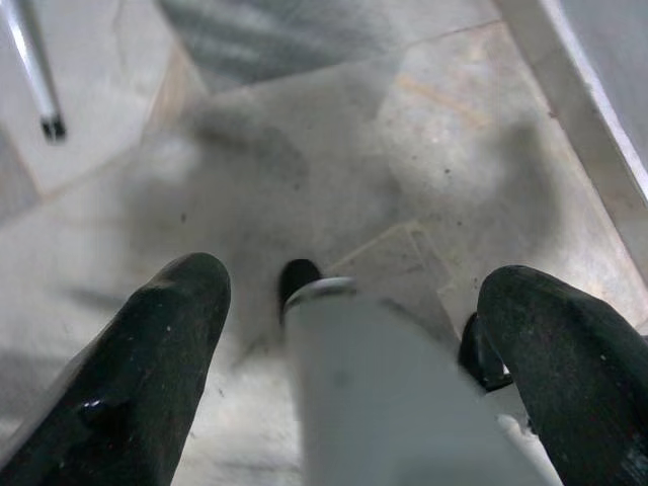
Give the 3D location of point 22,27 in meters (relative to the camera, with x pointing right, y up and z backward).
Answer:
(-0.434, 0.308, -0.586)

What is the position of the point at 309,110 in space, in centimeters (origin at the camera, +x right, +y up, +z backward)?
(-3.0, 21.0, -65.3)

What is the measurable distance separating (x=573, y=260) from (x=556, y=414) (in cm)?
69.9

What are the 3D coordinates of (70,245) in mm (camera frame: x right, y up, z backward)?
(-395, -2, -629)

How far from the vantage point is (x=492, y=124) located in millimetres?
671

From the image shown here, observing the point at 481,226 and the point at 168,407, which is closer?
the point at 168,407

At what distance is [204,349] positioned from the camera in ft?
0.275

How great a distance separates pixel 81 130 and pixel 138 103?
3.74 inches

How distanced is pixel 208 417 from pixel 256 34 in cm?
59.8

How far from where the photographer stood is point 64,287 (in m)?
0.627

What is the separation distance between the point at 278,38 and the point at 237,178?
0.764ft

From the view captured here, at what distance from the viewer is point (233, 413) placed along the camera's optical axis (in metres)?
0.626

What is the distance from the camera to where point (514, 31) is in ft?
2.222

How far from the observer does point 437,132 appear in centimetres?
66.5

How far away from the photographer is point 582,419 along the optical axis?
0.067 m

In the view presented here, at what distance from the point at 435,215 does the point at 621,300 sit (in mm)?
340

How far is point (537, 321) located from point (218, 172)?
24.16 inches

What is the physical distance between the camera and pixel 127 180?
635 millimetres

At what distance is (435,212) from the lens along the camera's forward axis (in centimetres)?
66.0

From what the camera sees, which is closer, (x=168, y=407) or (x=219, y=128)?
(x=168, y=407)

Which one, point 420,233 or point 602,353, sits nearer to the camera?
point 602,353
